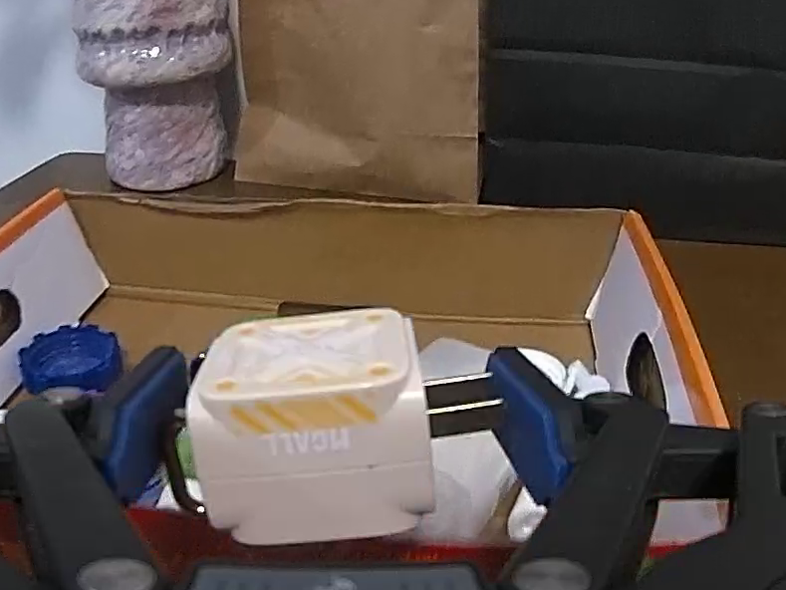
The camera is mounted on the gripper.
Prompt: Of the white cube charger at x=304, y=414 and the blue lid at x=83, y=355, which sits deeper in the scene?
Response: The blue lid

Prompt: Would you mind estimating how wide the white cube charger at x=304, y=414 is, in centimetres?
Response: 3.8 centimetres

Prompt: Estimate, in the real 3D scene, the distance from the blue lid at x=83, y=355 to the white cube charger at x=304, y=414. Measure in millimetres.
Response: 273 millimetres

